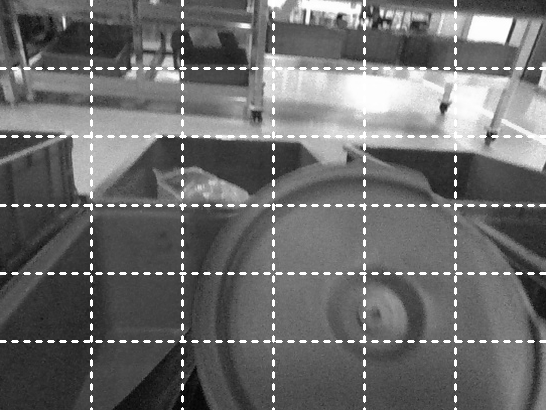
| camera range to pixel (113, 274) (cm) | 45.6 |
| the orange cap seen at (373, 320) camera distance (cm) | 7.2 |
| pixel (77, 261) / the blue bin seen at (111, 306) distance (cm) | 10.6 |
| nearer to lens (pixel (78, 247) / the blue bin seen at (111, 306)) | pixel (78, 247) |
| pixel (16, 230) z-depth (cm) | 63.3 |
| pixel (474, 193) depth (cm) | 97.2 |
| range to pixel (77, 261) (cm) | 38.2 |
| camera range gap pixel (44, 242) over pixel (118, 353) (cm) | 27.5 |
